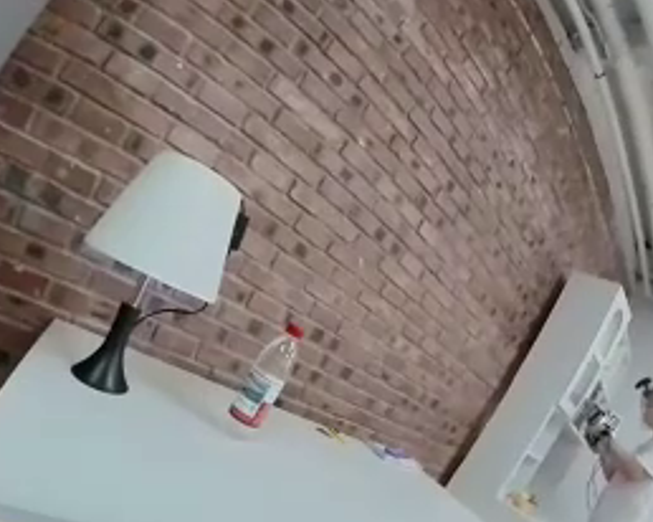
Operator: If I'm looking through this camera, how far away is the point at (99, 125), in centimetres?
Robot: 75.8 centimetres.
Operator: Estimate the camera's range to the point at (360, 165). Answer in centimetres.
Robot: Close to 111.9 centimetres.
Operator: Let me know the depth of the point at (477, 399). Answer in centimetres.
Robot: Its depth is about 169.8 centimetres.
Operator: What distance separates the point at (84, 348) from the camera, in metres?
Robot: About 0.661 metres.
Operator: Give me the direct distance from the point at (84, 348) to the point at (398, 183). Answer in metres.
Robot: About 0.951 metres.
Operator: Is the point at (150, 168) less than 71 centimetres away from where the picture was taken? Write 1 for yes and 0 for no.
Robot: 1
